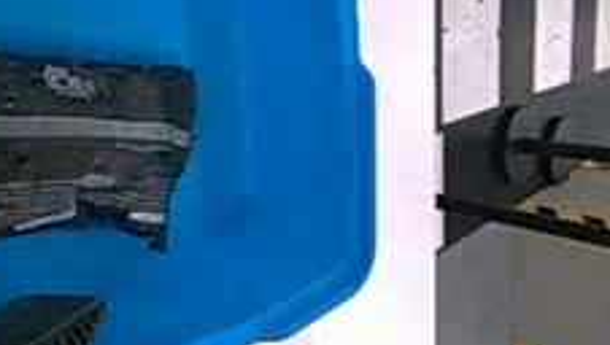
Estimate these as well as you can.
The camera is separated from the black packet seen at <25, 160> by 9 in.
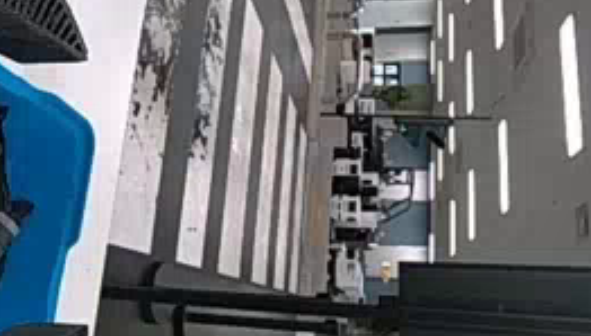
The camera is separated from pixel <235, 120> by 146 in.
